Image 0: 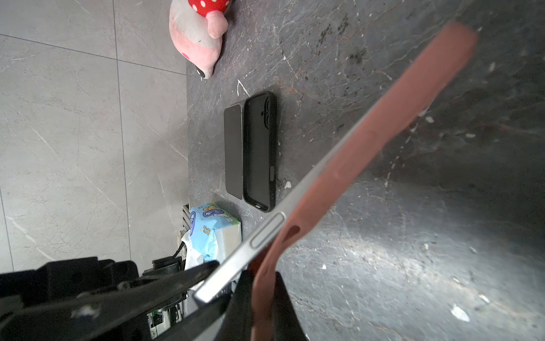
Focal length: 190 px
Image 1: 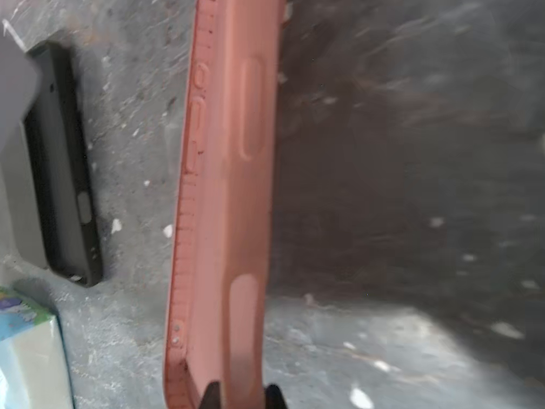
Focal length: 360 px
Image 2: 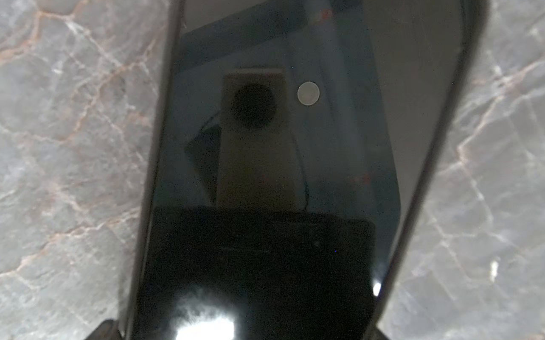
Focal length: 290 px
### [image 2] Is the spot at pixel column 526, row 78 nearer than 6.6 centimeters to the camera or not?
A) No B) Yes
A

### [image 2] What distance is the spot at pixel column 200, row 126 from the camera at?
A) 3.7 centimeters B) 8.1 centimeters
B

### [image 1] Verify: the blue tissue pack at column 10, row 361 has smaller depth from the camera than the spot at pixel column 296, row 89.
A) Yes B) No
B

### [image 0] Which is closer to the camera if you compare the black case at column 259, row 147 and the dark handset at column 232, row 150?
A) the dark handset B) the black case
B

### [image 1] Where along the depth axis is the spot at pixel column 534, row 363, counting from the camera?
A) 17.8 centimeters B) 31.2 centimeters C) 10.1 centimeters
C

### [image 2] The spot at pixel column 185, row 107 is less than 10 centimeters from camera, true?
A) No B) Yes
B

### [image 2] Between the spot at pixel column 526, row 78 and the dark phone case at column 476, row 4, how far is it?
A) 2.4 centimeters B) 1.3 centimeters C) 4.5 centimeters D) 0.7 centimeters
A

